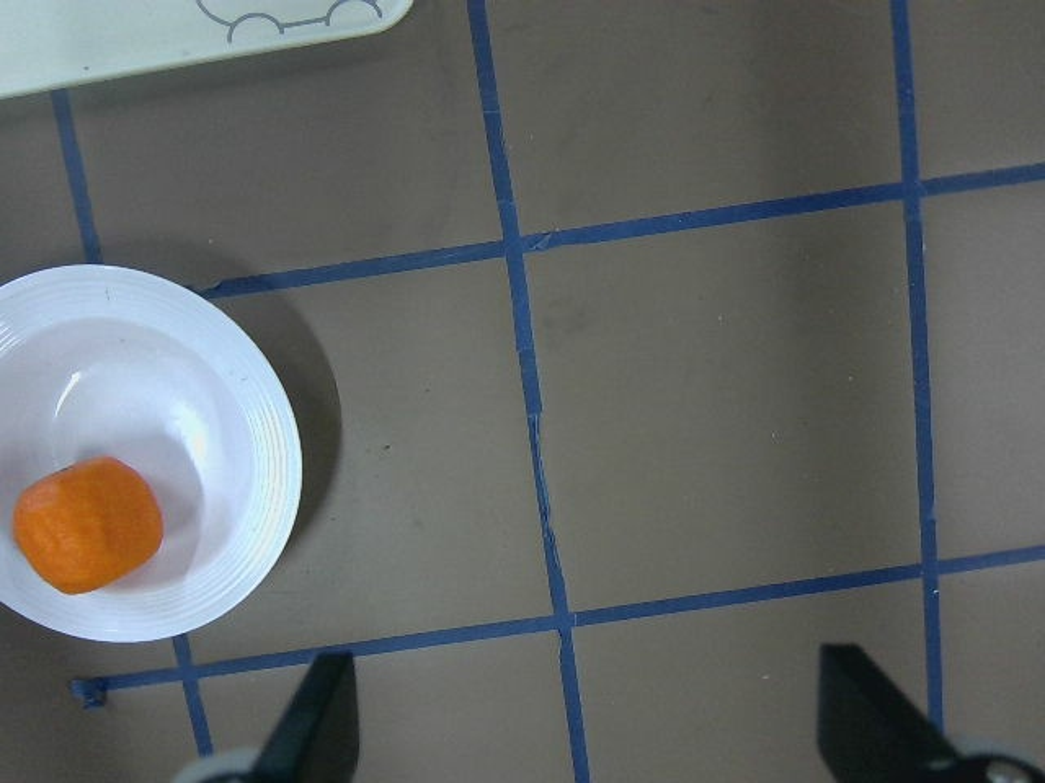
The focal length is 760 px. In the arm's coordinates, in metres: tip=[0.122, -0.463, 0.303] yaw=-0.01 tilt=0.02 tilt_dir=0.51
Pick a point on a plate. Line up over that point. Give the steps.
Plate: at (121, 366)
Where the gripper would land: (539, 432)
Error right in the image ≈ -0.249 m
Error up in the image ≈ 0.047 m
Image right, in the arm's axes = (cos(yaw), sin(yaw)) = (cos(-0.01), sin(-0.01)) = (1.000, -0.010)
Image up, in the arm's axes = (-sin(yaw), cos(yaw)) = (0.010, 1.000)
Move = error right × image right + error up × image up = -0.249 × (1.000, -0.010) + 0.047 × (0.010, 1.000) = (-0.249, 0.049) m
Target = tip + move = (0.122, -0.463) + (-0.249, 0.049) = (-0.127, -0.414) m
Distance to move = √((-0.249)² + 0.049²) = 0.254 m
Lined up already (within 0.02 m)? 0.254 ≥ 0.02, so no
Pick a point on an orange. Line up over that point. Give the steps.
Orange: at (88, 521)
Where the gripper would land: (539, 432)
Error right in the image ≈ -0.250 m
Error up in the image ≈ -0.034 m
Image right, in the arm's axes = (cos(yaw), sin(yaw)) = (cos(-0.01), sin(-0.01)) = (1.000, -0.010)
Image up, in the arm's axes = (-sin(yaw), cos(yaw)) = (0.010, 1.000)
Move = error right × image right + error up × image up = -0.250 × (1.000, -0.010) + (-0.034) × (0.010, 1.000) = (-0.250, -0.032) m
Target = tip + move = (0.122, -0.463) + (-0.250, -0.032) = (-0.128, -0.495) m
Distance to move = √((-0.250)² + (-0.032)²) = 0.252 m
Lined up already (within 0.02 m)? 0.252 ≥ 0.02, so no
